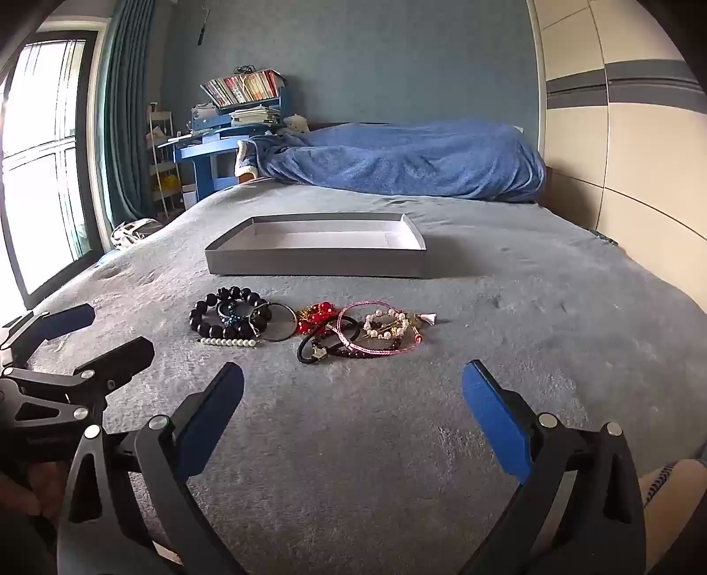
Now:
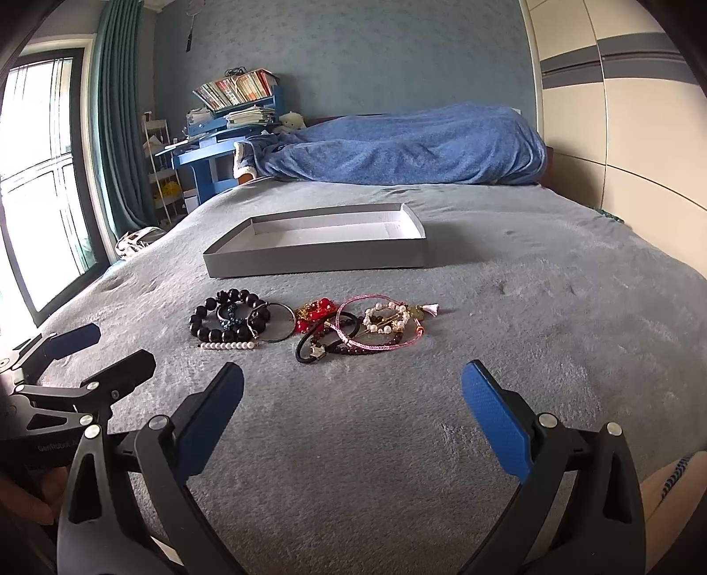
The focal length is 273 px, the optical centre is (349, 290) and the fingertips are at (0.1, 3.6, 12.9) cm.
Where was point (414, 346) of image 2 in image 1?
[412, 353]
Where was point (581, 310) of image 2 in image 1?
[572, 327]
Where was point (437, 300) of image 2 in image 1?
[434, 310]
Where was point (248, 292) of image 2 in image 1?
[250, 290]
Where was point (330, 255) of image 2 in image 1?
[330, 260]
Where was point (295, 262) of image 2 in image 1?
[296, 265]
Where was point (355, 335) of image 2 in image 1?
[356, 339]
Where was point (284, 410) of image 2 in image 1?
[286, 408]
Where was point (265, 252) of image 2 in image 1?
[267, 252]
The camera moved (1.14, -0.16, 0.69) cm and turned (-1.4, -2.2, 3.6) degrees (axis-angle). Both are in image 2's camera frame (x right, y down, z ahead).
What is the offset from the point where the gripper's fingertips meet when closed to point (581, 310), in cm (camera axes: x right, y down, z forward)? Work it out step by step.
Same point in image 1: (572, 327)
Lens distortion: too large to triangulate
Depth ≈ 20.9 cm
Right of the camera ≈ 24.5 cm
Down from the camera ≈ 2.1 cm
Offset = (right, down, depth) − fingertips = (24.5, 2.1, 20.9) − (0.1, 3.6, 12.9) = (24.4, -1.5, 8.0) cm
Between the fingers? no
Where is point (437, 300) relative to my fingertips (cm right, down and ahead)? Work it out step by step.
Same point in image 1: (434, 310)
Lens distortion: small
Corrected for the turn = (434, 310) rotated by (1.4, 2.2, -3.6) degrees = (446, 298)
Shift in x = 446 − 437 = 9 px, too small to triangulate
Depth ≈ 25.7 cm
Right of the camera ≈ 8.5 cm
Down from the camera ≈ 1.0 cm
Offset = (right, down, depth) − fingertips = (8.5, 1.0, 25.7) − (0.1, 3.6, 12.9) = (8.4, -2.6, 12.8) cm
Between the fingers? no
